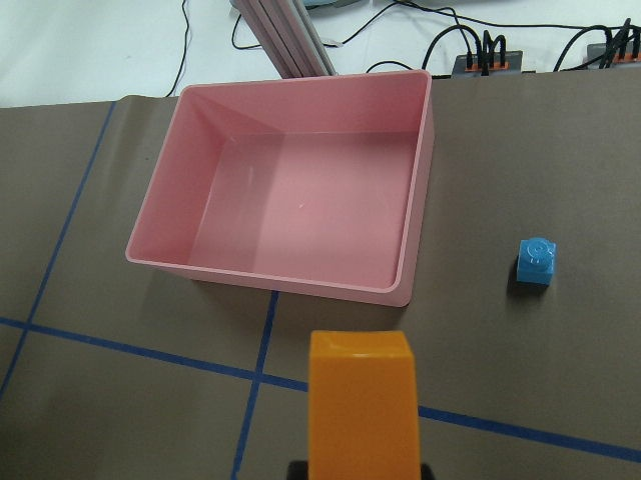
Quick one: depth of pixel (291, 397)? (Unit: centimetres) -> 51.0 centimetres
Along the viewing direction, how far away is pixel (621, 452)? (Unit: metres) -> 0.393 metres
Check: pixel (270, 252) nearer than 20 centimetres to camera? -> no
